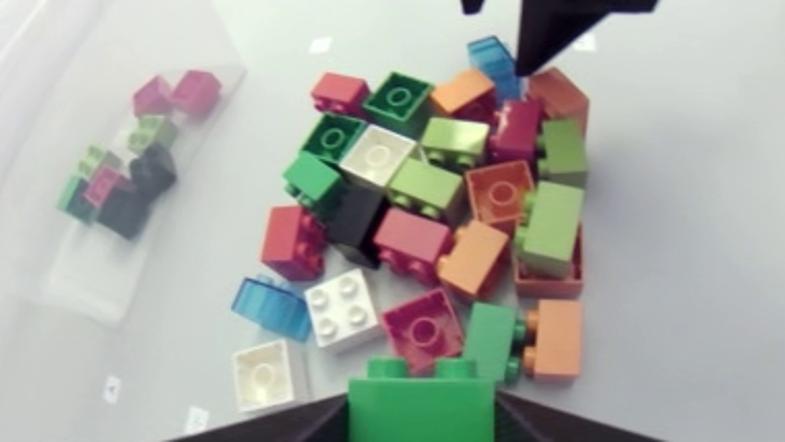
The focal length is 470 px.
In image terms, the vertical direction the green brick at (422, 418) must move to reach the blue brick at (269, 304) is up.
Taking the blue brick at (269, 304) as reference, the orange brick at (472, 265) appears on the right side in the photo.
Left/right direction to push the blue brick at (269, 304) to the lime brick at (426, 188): right.
